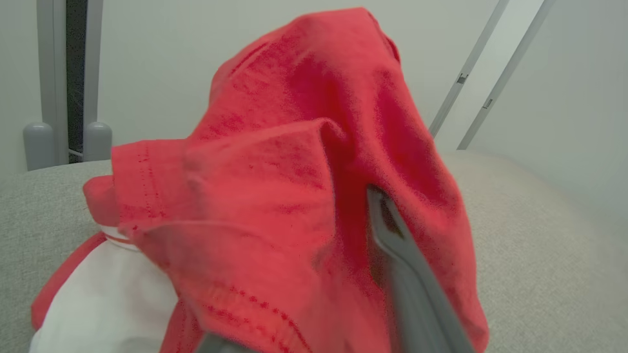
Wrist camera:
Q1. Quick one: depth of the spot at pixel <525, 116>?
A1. Around 34.6 inches.

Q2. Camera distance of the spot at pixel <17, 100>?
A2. Around 18.3 inches.

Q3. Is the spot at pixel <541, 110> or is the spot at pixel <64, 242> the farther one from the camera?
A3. The spot at pixel <541, 110>.

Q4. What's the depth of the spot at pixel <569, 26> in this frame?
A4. Around 29.8 inches.

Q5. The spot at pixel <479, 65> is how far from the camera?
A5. Around 39.8 inches.

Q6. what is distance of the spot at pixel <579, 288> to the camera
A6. Around 13.2 inches.

